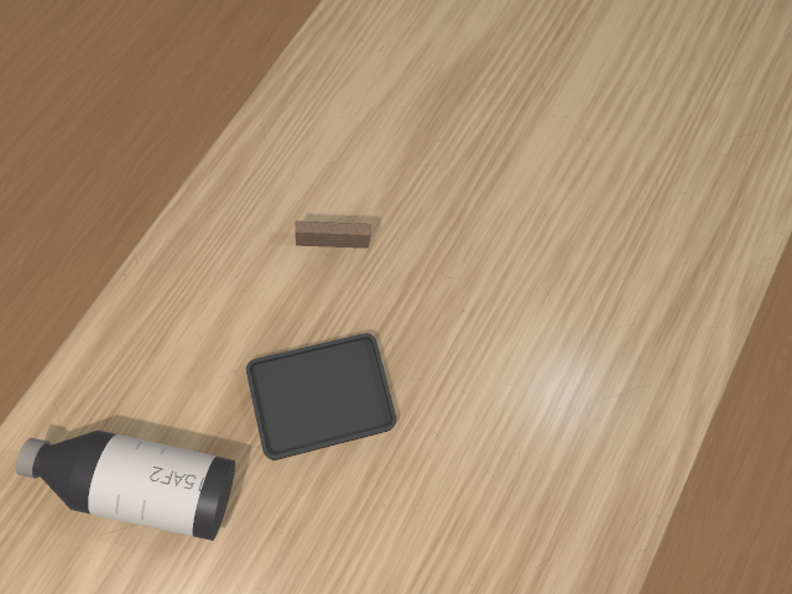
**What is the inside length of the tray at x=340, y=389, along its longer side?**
11.2cm

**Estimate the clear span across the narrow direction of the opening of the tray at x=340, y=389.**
8.3cm

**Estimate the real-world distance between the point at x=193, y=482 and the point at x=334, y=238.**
24.7cm

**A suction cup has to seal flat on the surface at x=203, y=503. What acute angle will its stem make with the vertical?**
9 deg

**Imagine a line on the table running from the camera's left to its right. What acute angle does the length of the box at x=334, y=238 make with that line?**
0 deg

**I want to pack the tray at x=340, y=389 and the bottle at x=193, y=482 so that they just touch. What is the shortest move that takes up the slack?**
2.5cm

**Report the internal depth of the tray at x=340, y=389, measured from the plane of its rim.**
1.0cm

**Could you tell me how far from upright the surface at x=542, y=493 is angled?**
90 deg

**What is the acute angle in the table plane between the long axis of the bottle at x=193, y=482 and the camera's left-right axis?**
12 deg

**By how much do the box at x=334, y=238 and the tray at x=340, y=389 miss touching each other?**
8.7cm

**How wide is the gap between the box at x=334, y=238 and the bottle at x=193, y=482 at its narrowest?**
20.6cm

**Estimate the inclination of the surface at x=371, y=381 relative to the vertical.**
90 deg

